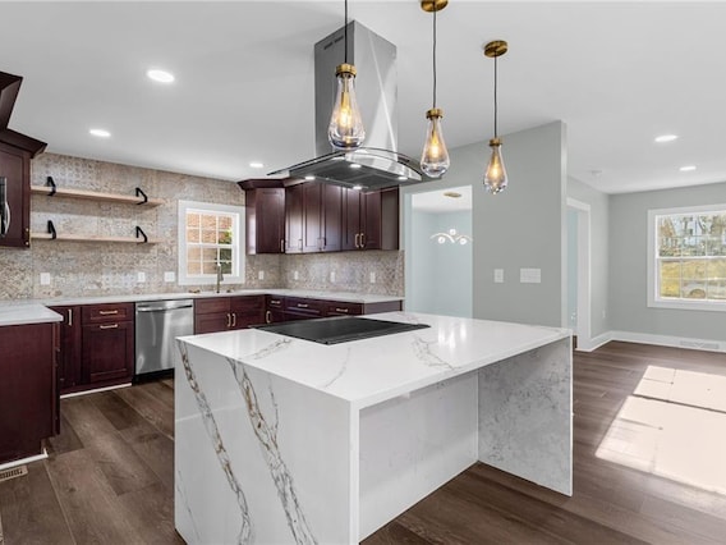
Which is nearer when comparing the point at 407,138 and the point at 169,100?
the point at 169,100

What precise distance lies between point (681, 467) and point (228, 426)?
109 inches

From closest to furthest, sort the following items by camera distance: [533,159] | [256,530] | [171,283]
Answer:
[256,530], [533,159], [171,283]

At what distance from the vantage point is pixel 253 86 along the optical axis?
105 inches

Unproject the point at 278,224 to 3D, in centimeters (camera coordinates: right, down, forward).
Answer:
(-119, -67, 556)

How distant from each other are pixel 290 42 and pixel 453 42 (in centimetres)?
88

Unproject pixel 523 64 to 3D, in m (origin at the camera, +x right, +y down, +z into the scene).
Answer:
(0.96, -1.25, 2.42)

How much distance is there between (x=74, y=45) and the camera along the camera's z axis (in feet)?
7.09

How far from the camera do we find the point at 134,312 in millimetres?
4118

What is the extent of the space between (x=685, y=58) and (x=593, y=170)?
3.03 m

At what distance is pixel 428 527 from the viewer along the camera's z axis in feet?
6.39

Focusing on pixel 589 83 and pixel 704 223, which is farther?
pixel 704 223

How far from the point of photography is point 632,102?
302cm

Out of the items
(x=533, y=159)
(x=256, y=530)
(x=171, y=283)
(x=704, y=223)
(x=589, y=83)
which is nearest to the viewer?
(x=256, y=530)

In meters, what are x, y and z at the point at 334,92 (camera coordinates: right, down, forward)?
(-0.15, -0.94, 2.10)

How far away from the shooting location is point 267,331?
6.40ft

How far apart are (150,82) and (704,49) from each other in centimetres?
331

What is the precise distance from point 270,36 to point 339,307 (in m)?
2.86

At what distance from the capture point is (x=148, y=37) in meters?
2.10

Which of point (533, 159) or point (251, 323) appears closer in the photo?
point (533, 159)

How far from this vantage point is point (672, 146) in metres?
4.13

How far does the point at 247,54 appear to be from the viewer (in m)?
2.29

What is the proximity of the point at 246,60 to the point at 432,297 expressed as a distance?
6425 mm
